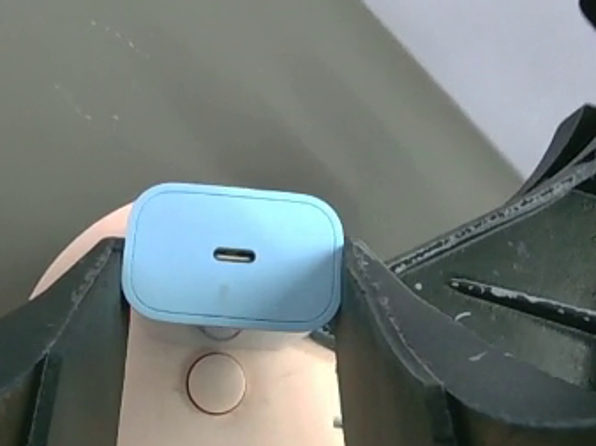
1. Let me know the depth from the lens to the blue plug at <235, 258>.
0.131 meters
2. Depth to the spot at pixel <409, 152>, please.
0.378 meters
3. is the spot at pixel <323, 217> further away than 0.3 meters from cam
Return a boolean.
false
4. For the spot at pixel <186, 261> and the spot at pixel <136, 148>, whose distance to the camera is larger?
the spot at pixel <136, 148>
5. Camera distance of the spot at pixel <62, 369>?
0.085 meters
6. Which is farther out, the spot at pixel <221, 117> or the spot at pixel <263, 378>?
the spot at pixel <221, 117>
